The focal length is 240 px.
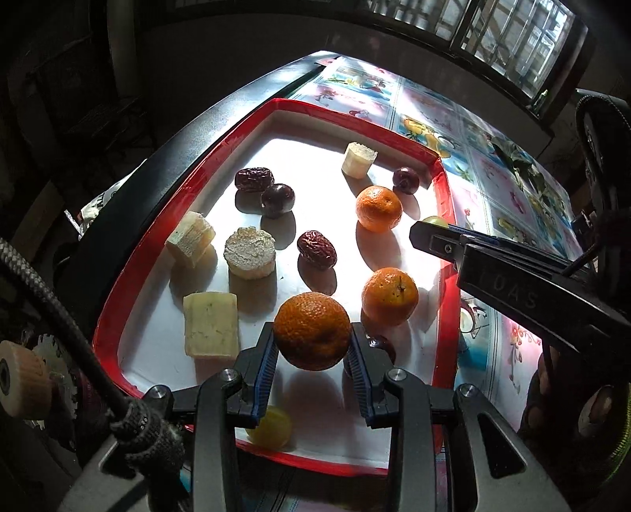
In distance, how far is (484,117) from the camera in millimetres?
912

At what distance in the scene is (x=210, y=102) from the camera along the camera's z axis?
1258 mm

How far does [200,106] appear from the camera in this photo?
50.68 inches

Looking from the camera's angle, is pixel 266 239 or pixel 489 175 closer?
pixel 266 239

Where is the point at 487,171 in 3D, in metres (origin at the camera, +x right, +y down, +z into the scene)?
(0.289, -0.158, 0.305)

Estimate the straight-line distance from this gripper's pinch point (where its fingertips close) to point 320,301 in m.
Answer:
0.030

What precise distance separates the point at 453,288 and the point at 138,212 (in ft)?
0.830

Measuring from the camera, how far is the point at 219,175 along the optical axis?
187mm

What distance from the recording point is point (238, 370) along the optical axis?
81 millimetres

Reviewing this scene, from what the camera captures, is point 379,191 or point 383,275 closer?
point 383,275

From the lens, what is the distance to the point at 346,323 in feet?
0.354

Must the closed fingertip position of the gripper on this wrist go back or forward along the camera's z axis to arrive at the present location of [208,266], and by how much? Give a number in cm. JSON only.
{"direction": "forward", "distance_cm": 2.3}

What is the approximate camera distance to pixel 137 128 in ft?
3.153

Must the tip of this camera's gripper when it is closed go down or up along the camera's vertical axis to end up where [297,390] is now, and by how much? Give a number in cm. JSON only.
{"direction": "down", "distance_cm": 3.7}

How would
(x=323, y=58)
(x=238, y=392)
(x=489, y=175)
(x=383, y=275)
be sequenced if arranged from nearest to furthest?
(x=238, y=392), (x=383, y=275), (x=489, y=175), (x=323, y=58)

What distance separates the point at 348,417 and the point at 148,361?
0.128m

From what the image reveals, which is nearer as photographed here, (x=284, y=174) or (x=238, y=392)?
(x=238, y=392)

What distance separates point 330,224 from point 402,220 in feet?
0.229

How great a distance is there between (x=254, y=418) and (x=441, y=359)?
0.124 m

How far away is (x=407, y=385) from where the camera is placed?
0.227 ft

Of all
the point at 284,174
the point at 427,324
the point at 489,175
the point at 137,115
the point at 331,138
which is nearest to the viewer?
the point at 427,324

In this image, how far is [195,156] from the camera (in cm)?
19.8

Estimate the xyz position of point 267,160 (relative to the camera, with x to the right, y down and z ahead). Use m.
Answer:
(-0.043, -0.100, 0.212)

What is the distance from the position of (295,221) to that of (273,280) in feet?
0.168

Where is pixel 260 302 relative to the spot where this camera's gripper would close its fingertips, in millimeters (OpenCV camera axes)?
(-32, -12, 19)

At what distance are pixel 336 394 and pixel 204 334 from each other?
0.271ft

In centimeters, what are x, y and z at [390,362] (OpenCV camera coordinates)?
(3.0, 3.7, 8.6)
